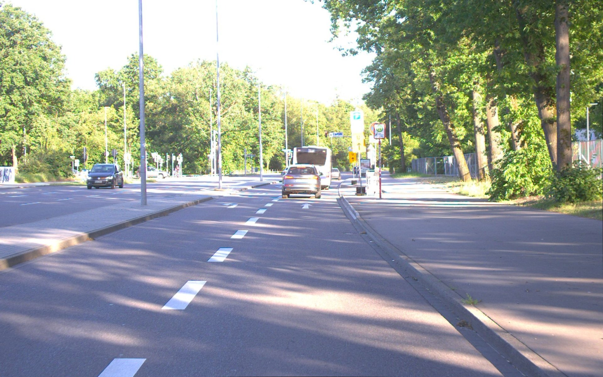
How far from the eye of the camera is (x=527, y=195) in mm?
35463

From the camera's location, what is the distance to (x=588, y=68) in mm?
31341

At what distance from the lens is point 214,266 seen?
1622 cm

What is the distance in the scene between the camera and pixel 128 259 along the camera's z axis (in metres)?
17.3

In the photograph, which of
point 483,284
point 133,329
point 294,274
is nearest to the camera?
point 133,329

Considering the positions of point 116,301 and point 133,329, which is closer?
point 133,329

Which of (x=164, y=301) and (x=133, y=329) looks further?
(x=164, y=301)

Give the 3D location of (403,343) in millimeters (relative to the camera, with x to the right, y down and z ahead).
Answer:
(905, 1371, 9354)

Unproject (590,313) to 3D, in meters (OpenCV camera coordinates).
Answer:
(2.73, 1.20, 10.10)

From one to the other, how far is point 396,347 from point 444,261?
275 inches

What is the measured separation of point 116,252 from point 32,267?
288 cm

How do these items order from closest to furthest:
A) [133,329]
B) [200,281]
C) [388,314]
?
[133,329], [388,314], [200,281]

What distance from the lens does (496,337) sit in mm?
9624

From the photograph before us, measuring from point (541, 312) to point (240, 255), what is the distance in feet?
28.3

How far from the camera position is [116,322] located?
10.4 metres

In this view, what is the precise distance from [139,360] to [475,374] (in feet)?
8.50

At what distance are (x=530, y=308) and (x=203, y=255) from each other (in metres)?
8.30

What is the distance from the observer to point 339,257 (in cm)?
1801

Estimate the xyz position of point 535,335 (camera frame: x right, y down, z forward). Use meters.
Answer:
(2.01, 1.27, 9.14)

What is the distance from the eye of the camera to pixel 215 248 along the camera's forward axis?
19559 mm

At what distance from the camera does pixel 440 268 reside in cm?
1497

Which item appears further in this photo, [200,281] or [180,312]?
[200,281]

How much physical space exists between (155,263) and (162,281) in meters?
2.50
